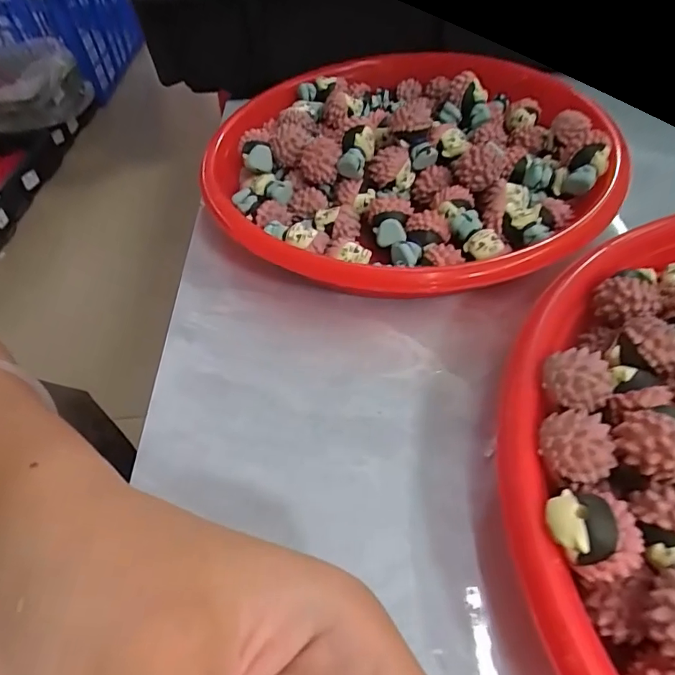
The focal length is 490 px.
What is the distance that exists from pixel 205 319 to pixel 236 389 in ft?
0.136

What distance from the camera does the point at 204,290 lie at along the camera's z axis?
22.3 cm

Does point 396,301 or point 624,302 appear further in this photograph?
point 396,301

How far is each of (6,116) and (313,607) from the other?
2.562 m

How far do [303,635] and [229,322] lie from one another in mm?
138

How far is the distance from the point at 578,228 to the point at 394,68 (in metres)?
0.181

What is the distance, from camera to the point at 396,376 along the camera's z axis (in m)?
0.185

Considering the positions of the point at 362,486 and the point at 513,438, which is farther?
the point at 362,486

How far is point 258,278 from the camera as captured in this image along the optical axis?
0.223 metres

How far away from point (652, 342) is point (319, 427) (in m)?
0.108

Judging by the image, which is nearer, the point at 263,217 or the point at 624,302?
the point at 624,302

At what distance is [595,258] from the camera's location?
178 millimetres

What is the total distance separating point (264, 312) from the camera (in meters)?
0.211

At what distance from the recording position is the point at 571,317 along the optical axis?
0.169 m

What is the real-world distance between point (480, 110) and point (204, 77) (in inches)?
7.01

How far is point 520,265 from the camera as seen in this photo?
181 mm

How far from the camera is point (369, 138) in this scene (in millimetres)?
227

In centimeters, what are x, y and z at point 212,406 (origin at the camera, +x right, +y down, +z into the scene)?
(-4.6, 2.5, 18.1)

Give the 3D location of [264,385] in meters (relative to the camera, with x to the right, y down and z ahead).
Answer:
(-0.028, 0.018, 0.187)

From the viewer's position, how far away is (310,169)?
0.226 meters

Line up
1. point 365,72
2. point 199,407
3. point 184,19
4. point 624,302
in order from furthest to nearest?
point 365,72 → point 184,19 → point 199,407 → point 624,302

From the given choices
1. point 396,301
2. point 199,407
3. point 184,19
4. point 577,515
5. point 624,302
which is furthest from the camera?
point 184,19

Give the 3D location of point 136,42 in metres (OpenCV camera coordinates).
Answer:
(-0.922, -1.354, 2.258)
